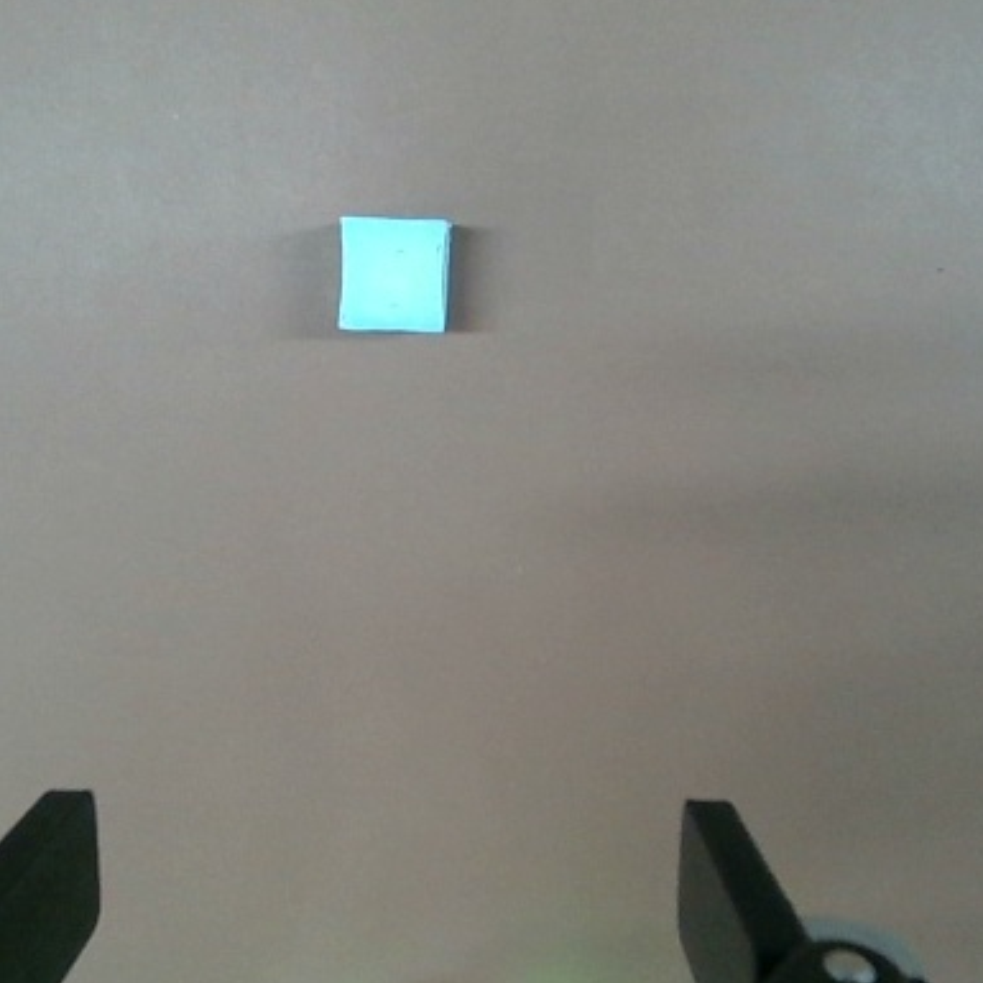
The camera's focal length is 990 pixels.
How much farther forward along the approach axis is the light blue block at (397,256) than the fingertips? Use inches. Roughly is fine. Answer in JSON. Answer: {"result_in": 15}
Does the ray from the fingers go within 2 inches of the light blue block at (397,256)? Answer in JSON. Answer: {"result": false}
